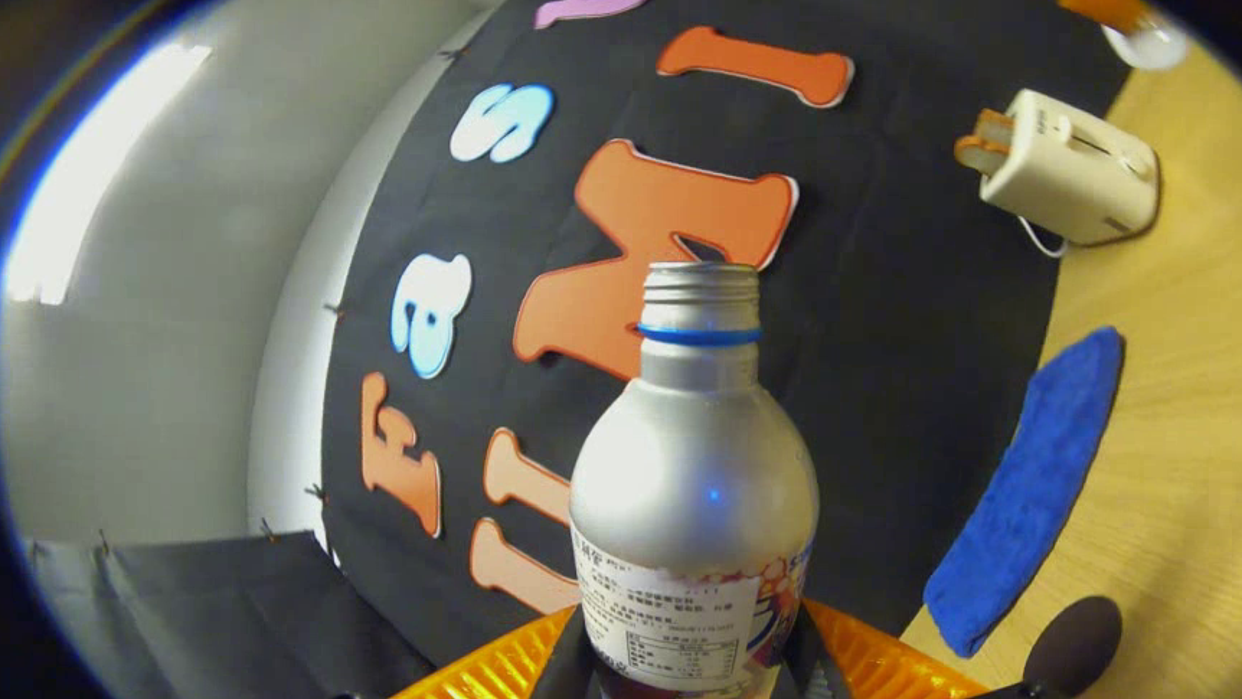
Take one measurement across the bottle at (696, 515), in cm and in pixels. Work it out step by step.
Actual size ≈ 5.1 cm
Edges: (571, 515), (817, 515)
Size in pixels = 817 − 571 = 246 px
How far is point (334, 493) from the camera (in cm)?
82.4
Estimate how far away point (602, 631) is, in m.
0.097
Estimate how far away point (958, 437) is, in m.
0.417
